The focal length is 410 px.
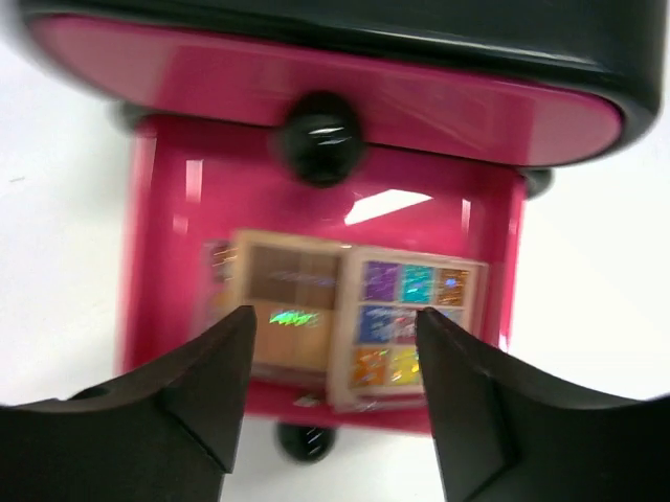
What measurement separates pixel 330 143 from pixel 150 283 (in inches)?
4.73

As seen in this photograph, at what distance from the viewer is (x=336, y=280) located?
0.192 m

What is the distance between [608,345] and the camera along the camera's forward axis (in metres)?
0.271

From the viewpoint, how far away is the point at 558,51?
102 millimetres

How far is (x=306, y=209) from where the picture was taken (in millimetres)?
207

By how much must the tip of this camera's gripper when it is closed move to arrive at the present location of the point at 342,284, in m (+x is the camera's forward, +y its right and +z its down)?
(0.037, 0.003, -0.009)

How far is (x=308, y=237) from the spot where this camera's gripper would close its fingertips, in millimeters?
56

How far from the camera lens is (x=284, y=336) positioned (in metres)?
0.192

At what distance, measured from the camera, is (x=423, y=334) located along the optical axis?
0.138 meters

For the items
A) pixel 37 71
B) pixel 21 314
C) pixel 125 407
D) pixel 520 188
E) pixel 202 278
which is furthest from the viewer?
pixel 37 71

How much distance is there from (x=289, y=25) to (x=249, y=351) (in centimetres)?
9.9

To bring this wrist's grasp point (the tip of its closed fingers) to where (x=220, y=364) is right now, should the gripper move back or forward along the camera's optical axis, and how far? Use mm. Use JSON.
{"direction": "back", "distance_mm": 44}

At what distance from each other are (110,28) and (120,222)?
0.649ft

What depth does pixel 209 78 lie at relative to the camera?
12.3cm

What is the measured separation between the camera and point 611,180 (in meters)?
0.286

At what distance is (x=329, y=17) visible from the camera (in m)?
0.100

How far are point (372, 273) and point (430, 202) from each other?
0.051 m

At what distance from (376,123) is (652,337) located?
0.849 ft

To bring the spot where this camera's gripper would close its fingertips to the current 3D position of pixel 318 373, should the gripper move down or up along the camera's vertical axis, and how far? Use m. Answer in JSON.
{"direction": "down", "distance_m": 0.033}

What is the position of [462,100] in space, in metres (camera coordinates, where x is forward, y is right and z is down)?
(0.115, 0.033, -0.043)

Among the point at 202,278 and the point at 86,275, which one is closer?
the point at 202,278

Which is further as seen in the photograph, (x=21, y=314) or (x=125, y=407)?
(x=21, y=314)

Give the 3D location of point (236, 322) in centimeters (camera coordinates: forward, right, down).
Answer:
(12.7, -3.3, 2.1)

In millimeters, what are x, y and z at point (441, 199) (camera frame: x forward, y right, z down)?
(205, 49, -28)

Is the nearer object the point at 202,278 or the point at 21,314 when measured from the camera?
the point at 202,278

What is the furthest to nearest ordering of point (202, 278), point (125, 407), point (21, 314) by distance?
point (21, 314) → point (202, 278) → point (125, 407)

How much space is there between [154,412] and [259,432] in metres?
0.213
